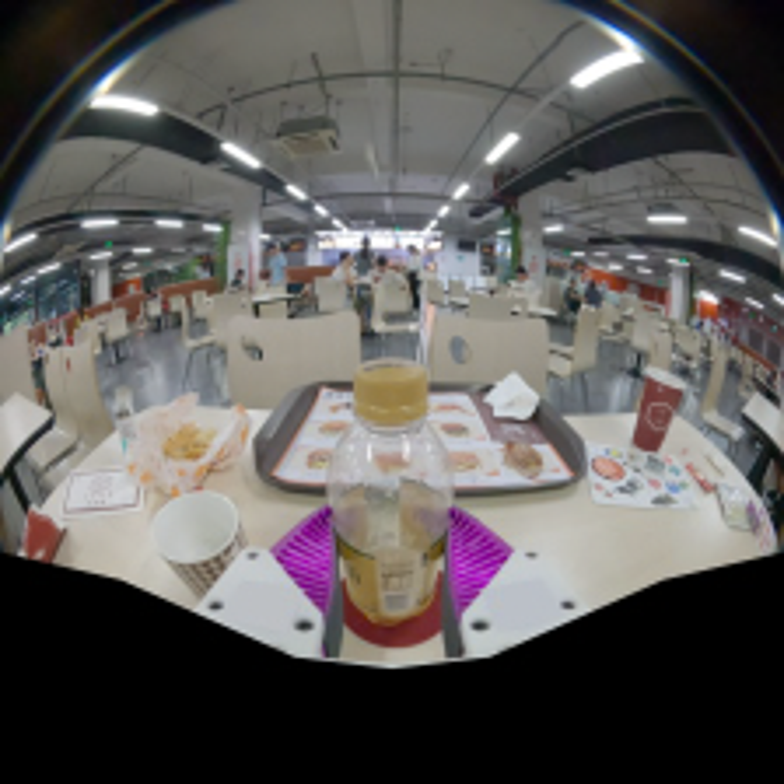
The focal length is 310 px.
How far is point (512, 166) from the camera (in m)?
4.332
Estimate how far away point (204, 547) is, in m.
0.182
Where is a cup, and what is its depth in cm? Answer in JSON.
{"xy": [197, 533], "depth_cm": 18.1}
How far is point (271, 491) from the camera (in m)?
0.302
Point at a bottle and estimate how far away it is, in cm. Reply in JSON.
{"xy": [390, 477], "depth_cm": 9.9}
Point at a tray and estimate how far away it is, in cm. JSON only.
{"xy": [281, 428], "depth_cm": 39.0}
